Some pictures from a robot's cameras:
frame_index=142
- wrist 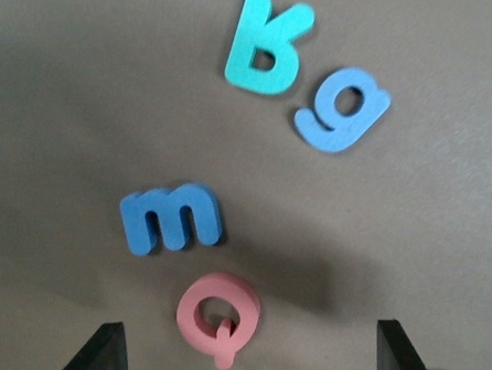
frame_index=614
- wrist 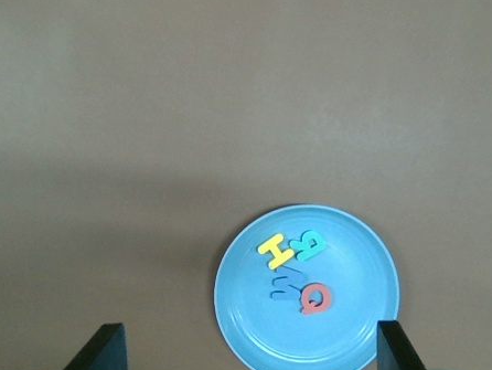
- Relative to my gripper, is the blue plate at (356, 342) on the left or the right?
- right
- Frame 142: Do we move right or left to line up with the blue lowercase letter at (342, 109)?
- right
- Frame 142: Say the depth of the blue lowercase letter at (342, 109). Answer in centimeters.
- 16.3 centimeters
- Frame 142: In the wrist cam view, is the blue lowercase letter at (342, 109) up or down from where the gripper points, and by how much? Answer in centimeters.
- 8.3 centimeters up
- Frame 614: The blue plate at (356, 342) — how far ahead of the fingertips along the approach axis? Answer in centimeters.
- 28.5 centimeters
